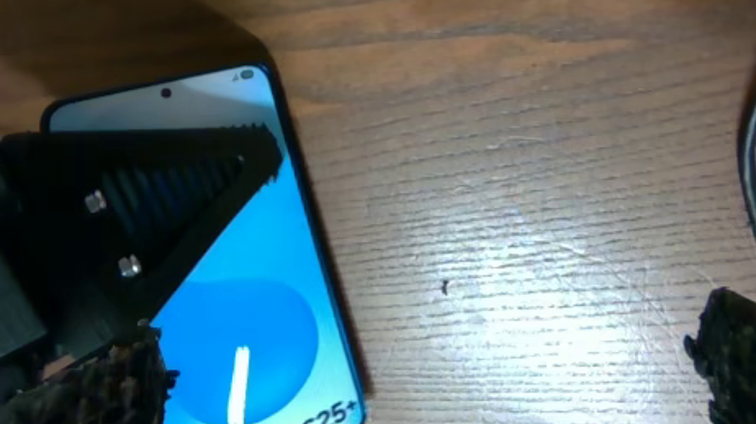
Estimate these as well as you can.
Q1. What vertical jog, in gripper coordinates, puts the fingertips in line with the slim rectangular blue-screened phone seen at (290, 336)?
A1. down: 6.4 cm

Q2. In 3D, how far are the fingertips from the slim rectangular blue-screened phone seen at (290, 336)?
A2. 10.7 cm

